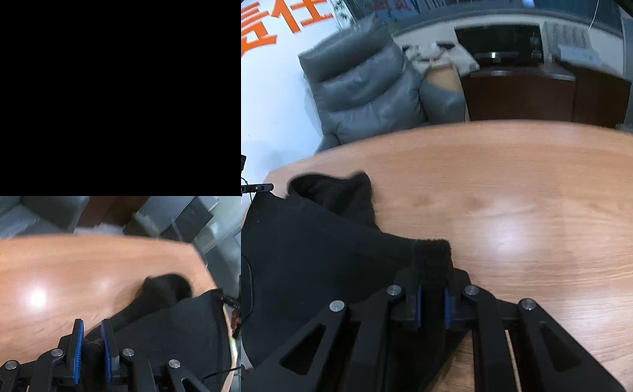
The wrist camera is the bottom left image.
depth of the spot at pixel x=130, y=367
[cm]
7 centimetres.
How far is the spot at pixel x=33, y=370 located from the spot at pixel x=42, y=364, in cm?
1 centimetre.
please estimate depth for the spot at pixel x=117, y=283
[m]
0.28 metres.
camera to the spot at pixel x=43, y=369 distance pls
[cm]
6 centimetres.
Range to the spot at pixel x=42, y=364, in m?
0.06 metres.
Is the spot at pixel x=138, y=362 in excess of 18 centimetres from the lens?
No.
